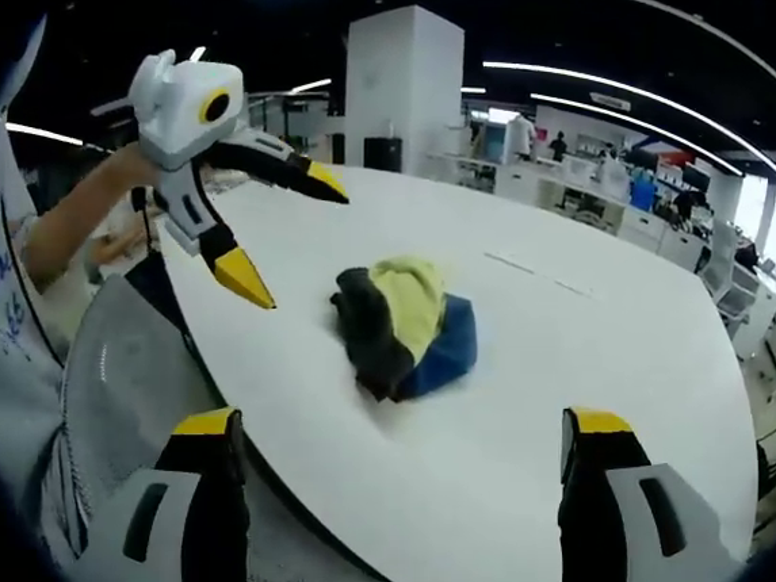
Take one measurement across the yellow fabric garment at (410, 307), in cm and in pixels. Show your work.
Actual span ≈ 7.8 cm
Edges: (390, 316), (443, 294)
Span in pixels = √((443 − 390)² + (316 − 294)²) = 57 px
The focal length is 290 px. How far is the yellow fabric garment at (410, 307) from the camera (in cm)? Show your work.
Depth = focal length × actual span / span in pixels = 290 × 7.8 / 57 = 39.7 cm
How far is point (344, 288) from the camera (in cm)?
39.9
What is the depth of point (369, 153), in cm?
278.3
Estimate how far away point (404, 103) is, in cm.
256.2
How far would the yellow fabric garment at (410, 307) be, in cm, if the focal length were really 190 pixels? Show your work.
Depth = focal length × actual span / span in pixels = 190 × 7.8 / 57 = 26.0 cm
